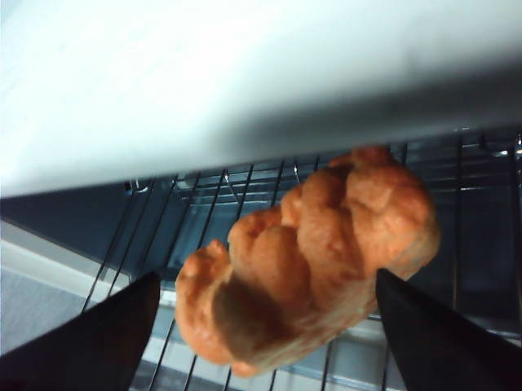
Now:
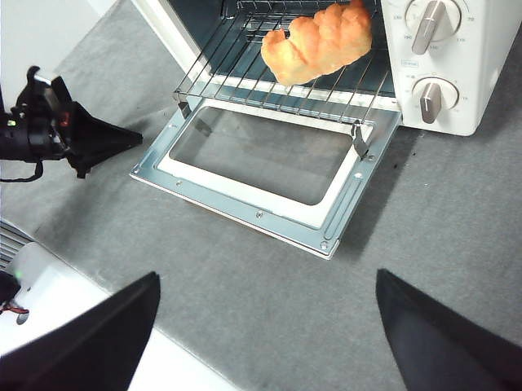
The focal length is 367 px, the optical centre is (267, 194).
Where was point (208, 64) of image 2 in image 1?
[120, 274]
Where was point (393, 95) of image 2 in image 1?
out of view
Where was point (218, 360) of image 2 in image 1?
out of view
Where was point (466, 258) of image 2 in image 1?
out of view
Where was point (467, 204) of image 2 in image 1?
out of view
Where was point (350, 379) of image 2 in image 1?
out of view
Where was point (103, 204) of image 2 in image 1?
out of view
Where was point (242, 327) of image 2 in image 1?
out of view
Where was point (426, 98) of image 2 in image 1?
out of view
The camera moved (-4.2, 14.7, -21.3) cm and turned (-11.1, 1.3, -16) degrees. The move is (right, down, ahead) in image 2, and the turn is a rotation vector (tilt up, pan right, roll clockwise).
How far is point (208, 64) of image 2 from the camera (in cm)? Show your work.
Same point in image 1: (120, 274)
Lens distortion: small
With the camera's turn undone = (120, 274) rotated by (11.1, -1.3, 16) degrees = (106, 159)
Parallax in x = 106 - 208 = -102 px
Pixels from centre = 106 - 267 = -161 px
Depth = (focal length * move right - pixels from centre * move ahead) / parallax = (367 * (-4.2) - (-161) * (-21.3)) / (-102) = (-1541.4 - 3429.3) / (-102) = -4970.7 / (-102) = 48.7 cm
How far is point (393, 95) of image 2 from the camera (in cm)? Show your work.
Same point in image 1: out of view, so can't triangulate
Depth: about 35.5 cm
